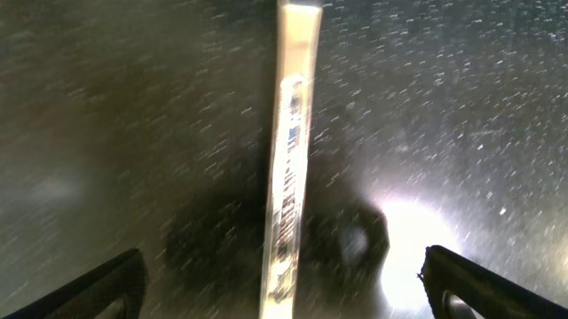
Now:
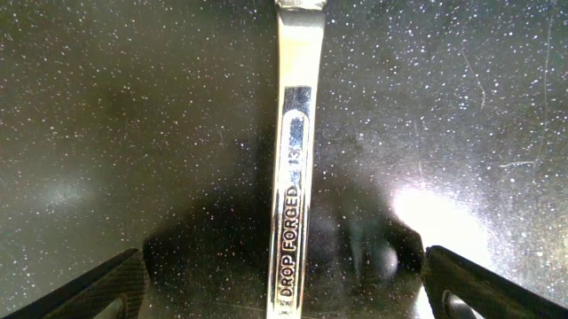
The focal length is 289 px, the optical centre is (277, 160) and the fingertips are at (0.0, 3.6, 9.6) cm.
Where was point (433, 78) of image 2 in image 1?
[414, 56]
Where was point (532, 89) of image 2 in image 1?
[497, 69]
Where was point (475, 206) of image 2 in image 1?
[448, 170]
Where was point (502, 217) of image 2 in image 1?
[472, 178]
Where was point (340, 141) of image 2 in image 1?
[334, 108]
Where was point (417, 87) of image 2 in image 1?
[400, 64]
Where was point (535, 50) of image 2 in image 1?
[500, 35]
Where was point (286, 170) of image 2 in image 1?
[286, 131]
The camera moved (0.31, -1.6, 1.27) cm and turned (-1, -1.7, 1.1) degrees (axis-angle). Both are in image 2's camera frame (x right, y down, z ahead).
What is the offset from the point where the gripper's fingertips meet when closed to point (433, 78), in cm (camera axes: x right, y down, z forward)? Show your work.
Match in image 1: (414, 56)
Lens distortion: small
With the camera's turn undone = (414, 56) rotated by (1, 1.7, -1.1) degrees = (423, 46)
Disparity in y = 46 − 78 = -32 px
Pixels from centre = 46 − 160 = -114 px
Depth = (focal length × move down − pixels from centre × move ahead) ÷ disparity = (289 × (-1.6) − (-114) × 1.27) ÷ (-32) = (-462.4 − (-144.78)) ÷ (-32) = -317.62 ÷ (-32) = 9.9 cm
Right of the camera = (x − centre x) × depth ÷ focal length = (433 − 277) × 9.9 ÷ 289 = 5.3 cm
Down from the camera = (y − centre y) × depth ÷ focal length = (78 − 160) × 9.9 ÷ 289 = -2.8 cm
From the fingertips = (right, down, depth) − fingertips = (5.3, -2.8, 9.9) − (0.0, 3.6, 9.6) = (5.3, -6.4, 0.3) cm
Would closing now pinch that exact spot? no
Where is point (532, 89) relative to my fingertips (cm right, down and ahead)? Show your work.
Match in image 1: (497, 69)
Lens distortion: small
With the camera's turn undone = (497, 69) rotated by (1, 1.7, -1.1) degrees = (510, 57)
Disparity in y = 57 − 89 = -32 px
Pixels from centre = 57 − 160 = -103 px
Depth = (focal length × move down − pixels from centre × move ahead) ÷ disparity = (289 × (-1.6) − (-103) × 1.27) ÷ (-32) = (-462.4 − (-130.81)) ÷ (-32) = -331.59 ÷ (-32) = 10.4 cm
Right of the camera = (x − centre x) × depth ÷ focal length = (532 − 277) × 10.4 ÷ 289 = 9.2 cm
Down from the camera = (y − centre y) × depth ÷ focal length = (89 − 160) × 10.4 ÷ 289 = -2.6 cm
From the fingertips = (right, down, depth) − fingertips = (9.2, -2.6, 10.4) − (0.0, 3.6, 9.6) = (9.2, -6.2, 0.8) cm
Would closing now pinch that exact spot? no
